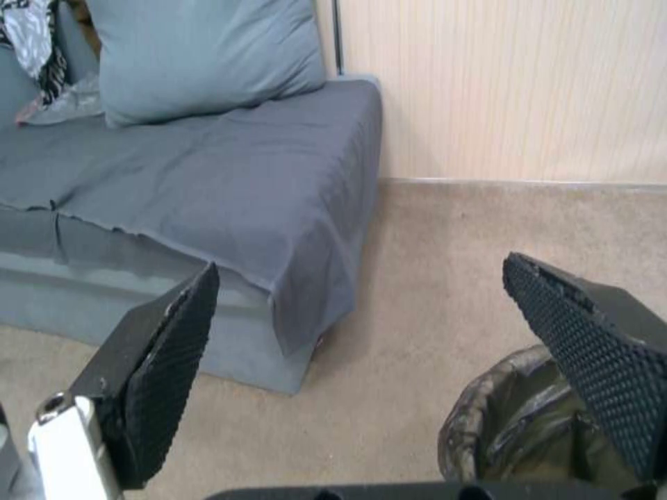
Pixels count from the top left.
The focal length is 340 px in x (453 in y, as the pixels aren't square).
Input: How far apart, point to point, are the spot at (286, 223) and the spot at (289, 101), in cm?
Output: 55.2 cm or so.
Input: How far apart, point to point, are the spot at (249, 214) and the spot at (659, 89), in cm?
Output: 115.1 cm or so.
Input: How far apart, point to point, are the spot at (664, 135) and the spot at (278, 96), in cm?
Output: 111.8 cm or so.
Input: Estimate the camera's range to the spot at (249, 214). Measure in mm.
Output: That's 511 mm.
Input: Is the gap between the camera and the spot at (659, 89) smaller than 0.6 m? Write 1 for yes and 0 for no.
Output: 0
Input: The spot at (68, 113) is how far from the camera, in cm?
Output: 109.3 cm or so.
